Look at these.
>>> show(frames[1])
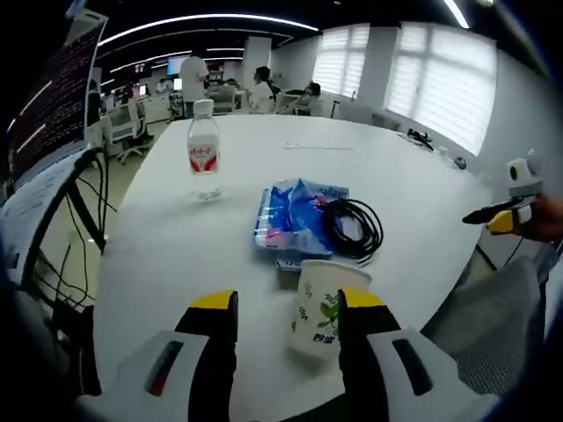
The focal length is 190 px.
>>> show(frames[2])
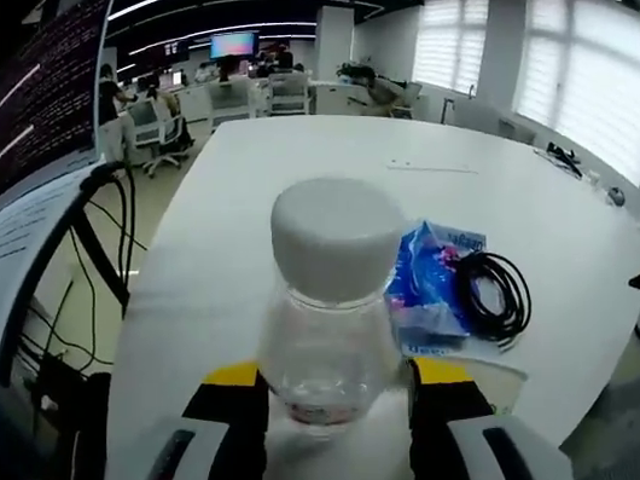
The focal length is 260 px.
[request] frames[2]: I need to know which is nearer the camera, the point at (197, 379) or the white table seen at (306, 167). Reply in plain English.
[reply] The closer one is the point at (197, 379).
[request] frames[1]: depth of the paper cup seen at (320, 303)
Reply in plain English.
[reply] Estimated at 5.4 inches.
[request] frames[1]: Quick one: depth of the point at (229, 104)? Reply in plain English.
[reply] I'd estimate 104.9 inches.
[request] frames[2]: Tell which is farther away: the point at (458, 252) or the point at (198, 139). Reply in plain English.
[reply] Looks like the point at (198, 139).
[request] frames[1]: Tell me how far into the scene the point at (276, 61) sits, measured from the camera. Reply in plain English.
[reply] I'd say 214.8 inches.
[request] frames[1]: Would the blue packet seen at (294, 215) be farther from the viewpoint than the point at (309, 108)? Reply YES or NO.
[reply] NO
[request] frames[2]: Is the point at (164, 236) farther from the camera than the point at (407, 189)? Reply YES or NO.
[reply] NO
